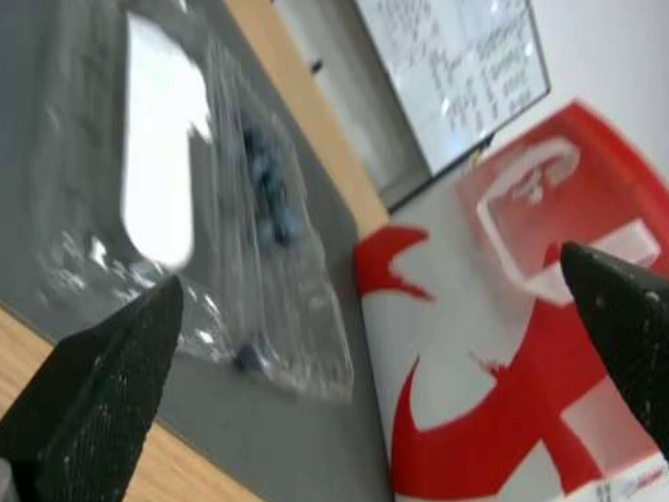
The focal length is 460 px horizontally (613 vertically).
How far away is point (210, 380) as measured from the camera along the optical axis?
22.5 cm

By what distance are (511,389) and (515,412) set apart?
0.048ft

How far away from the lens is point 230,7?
49.6 cm

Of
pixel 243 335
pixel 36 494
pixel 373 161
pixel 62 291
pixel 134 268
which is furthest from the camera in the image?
pixel 373 161

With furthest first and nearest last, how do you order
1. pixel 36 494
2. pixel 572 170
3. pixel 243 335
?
pixel 572 170 > pixel 243 335 > pixel 36 494

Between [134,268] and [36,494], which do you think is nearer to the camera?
[36,494]

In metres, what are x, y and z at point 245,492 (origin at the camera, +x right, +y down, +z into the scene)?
(-0.042, 0.086, 0.217)

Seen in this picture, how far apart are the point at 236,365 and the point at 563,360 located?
10.14 inches

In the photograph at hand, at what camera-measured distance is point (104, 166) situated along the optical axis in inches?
8.39

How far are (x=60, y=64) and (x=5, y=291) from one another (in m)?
0.10

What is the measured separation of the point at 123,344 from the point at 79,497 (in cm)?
2.1

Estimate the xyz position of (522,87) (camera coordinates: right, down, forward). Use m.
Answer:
(1.183, -0.772, 2.846)

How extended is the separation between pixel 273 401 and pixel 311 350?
2.66 inches

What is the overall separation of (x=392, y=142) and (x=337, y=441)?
3005 mm

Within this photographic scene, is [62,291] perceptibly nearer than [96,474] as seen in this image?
No

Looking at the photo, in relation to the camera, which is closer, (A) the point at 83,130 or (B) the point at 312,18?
(A) the point at 83,130

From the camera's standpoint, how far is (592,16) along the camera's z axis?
103.59 inches

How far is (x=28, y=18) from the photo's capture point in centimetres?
20.2

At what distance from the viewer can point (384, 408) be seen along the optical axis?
43.6 cm

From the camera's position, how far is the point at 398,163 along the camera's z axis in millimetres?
3315

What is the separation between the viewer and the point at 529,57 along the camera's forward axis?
108.11 inches

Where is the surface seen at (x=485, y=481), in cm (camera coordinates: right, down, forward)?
(11.6, 13.3, 35.5)

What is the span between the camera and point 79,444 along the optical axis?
6.9cm
